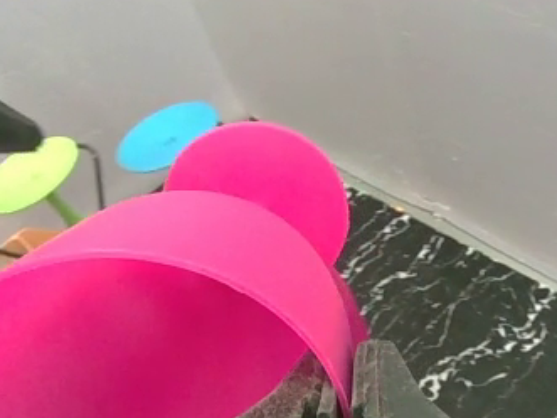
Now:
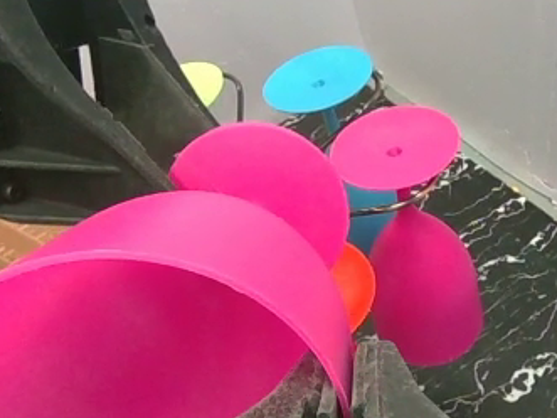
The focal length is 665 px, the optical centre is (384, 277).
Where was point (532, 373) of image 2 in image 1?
[437, 378]
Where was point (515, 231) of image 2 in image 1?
[403, 248]
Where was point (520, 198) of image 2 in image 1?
[404, 216]
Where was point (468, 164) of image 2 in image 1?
[351, 192]
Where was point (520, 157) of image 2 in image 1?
[398, 178]
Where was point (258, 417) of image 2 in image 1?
on the gripper
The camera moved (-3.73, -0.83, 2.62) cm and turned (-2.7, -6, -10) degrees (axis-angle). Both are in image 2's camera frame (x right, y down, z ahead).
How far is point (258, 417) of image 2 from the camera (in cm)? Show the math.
In image 1: it moves with the camera, so can't triangulate
Depth by eye ~ 9.6 cm
